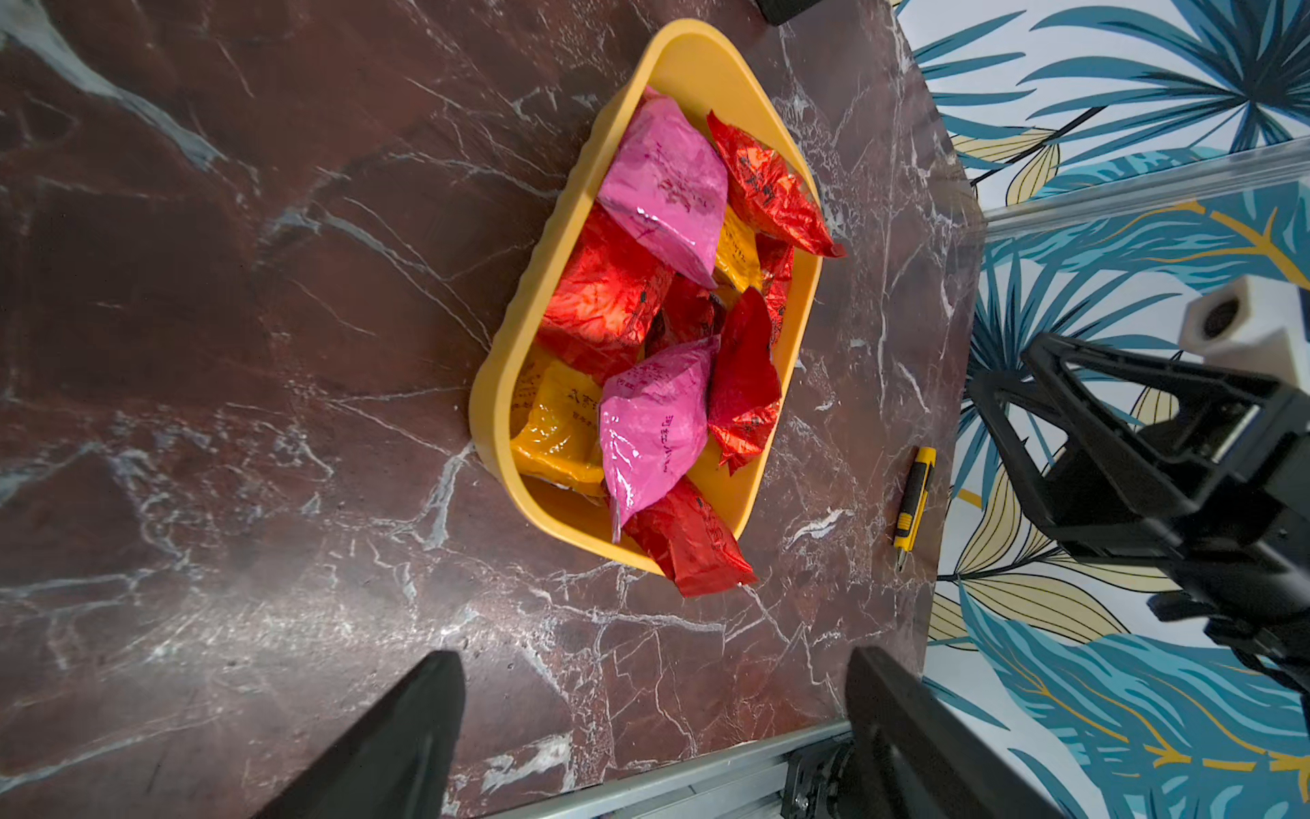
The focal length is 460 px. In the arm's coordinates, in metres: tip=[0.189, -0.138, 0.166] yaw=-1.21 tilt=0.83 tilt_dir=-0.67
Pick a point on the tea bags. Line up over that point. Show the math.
Tea bags: at (652, 418)
Going straight down, the gripper lands at: (419, 506)
Offset right in the picture ≈ 0.065 m
Offset up in the picture ≈ 0.039 m
Picture right, in the arm's axes = (cos(yaw), sin(yaw)) = (cos(-1.21), sin(-1.21)) = (0.353, -0.936)
Picture up, in the arm's axes = (-sin(yaw), cos(yaw)) = (0.936, 0.353)
Move = offset right × picture right + offset up × picture up = 0.065 × (0.353, -0.936) + 0.039 × (0.936, 0.353) = (0.059, -0.047) m
Target = tip + move = (0.189, -0.138) + (0.059, -0.047) = (0.248, -0.185) m
Distance to move = √(0.059² + (-0.047)²) = 0.075 m
Lined up to begin with (within 0.02 m)? 0.075 ≥ 0.02, so no
